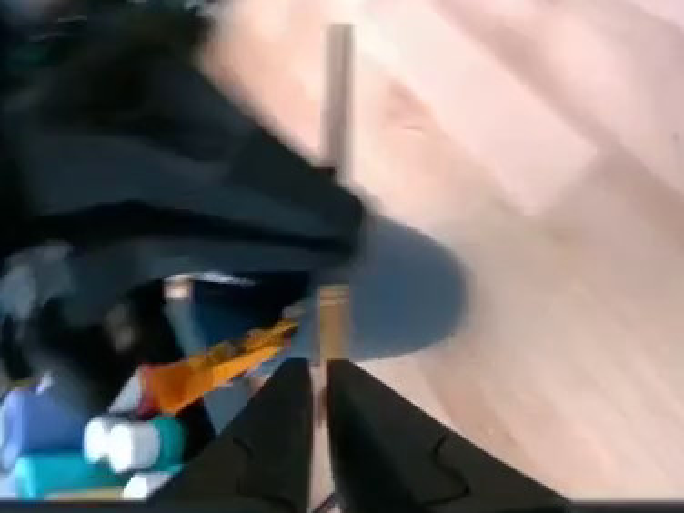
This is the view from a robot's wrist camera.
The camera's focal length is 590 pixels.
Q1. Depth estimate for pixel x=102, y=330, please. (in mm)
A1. The camera is 202 mm from pixel x=102, y=330.

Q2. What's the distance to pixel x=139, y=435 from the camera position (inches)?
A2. About 13.1 in.

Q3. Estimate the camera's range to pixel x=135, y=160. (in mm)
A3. Somewhere near 133 mm.

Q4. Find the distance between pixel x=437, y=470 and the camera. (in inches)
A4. It's 2.6 in away.

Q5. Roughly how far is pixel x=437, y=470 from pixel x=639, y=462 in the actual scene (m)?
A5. Best guess: 0.215 m.

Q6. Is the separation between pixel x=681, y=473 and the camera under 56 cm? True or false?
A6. true

